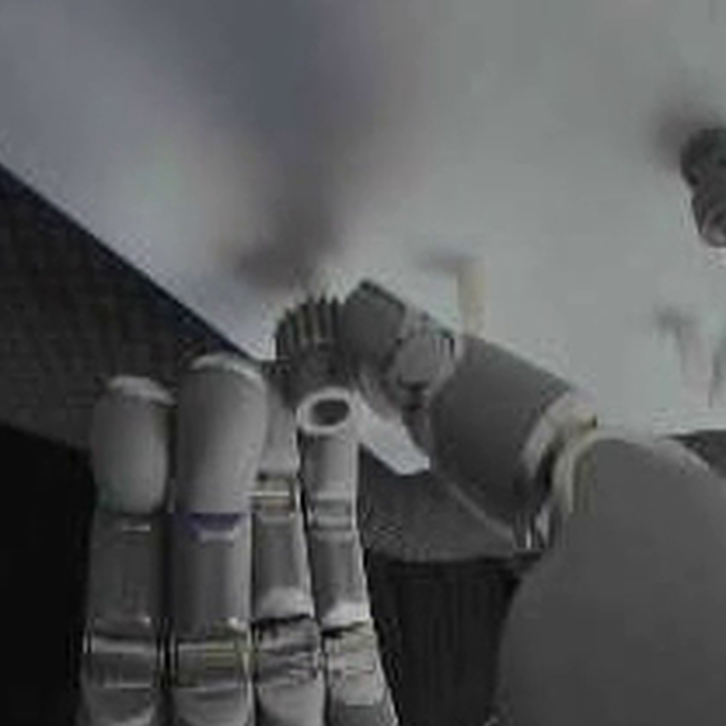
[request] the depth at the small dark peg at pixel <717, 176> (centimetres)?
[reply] 7.6 cm.
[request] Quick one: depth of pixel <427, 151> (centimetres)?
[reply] 9.5 cm.
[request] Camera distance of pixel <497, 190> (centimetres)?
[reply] 10.2 cm.
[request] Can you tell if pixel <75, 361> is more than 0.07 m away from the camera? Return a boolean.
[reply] True
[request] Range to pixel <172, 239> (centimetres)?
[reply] 11.5 cm.
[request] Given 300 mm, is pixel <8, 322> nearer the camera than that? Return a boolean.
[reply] True
